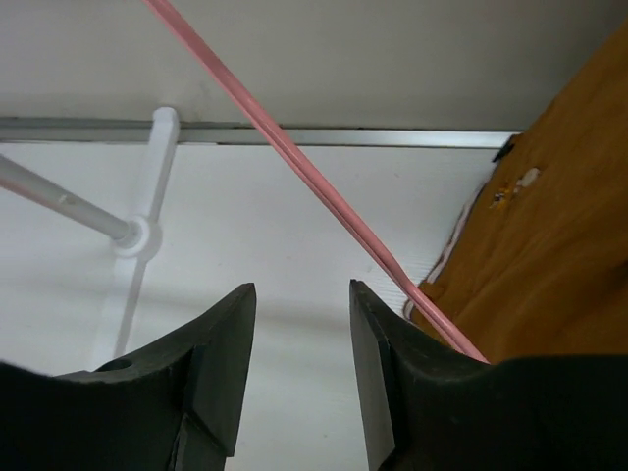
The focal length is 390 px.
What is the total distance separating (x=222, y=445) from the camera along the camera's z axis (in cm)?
9.3

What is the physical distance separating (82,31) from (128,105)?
131mm

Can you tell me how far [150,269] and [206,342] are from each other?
0.439 meters

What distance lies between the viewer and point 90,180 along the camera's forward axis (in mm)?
556

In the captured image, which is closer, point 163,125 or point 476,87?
point 476,87

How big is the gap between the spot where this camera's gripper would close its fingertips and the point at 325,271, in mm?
284

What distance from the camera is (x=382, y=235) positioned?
430 mm

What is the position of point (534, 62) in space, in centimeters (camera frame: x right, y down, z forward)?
(20.5, -16.5, 36.0)

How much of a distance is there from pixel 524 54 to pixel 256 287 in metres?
0.357

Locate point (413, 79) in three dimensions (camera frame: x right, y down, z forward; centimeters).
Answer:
(10.4, -16.8, 40.9)

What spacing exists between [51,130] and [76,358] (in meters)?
0.368

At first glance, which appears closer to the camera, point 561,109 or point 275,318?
point 561,109

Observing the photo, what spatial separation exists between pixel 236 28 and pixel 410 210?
10.21 inches

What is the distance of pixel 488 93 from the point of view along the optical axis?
16.11 inches

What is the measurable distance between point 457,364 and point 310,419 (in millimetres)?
357

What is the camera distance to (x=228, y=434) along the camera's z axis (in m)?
0.099

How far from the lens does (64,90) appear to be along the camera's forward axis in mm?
533

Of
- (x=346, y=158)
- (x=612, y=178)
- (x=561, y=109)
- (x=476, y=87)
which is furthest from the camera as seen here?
(x=346, y=158)

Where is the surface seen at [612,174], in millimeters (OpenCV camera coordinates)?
(135, -29, 174)

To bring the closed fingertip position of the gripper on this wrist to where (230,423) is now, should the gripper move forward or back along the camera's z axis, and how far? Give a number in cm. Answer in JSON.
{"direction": "back", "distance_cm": 4.8}

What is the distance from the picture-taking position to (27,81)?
0.530 meters

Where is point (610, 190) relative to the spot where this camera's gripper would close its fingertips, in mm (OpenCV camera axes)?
(136, -40, 21)

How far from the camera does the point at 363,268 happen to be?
0.423 m

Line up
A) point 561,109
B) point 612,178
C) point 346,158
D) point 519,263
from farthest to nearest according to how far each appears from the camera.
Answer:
point 346,158 → point 561,109 → point 519,263 → point 612,178

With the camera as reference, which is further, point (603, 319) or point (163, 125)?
point (163, 125)

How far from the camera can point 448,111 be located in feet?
1.463

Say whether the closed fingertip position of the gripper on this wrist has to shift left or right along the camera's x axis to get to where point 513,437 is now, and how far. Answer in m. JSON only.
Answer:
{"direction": "right", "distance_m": 0.021}
